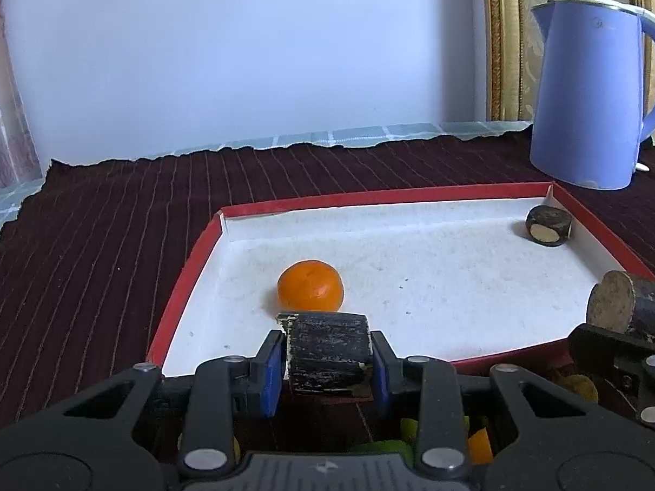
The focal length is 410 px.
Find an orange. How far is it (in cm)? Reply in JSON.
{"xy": [309, 284], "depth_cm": 25.2}
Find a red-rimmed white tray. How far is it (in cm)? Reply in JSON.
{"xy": [444, 270], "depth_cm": 30.2}
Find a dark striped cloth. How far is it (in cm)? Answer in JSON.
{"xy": [63, 304], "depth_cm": 30.1}
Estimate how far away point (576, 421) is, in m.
0.062
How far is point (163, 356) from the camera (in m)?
0.211
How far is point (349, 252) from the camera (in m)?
0.333
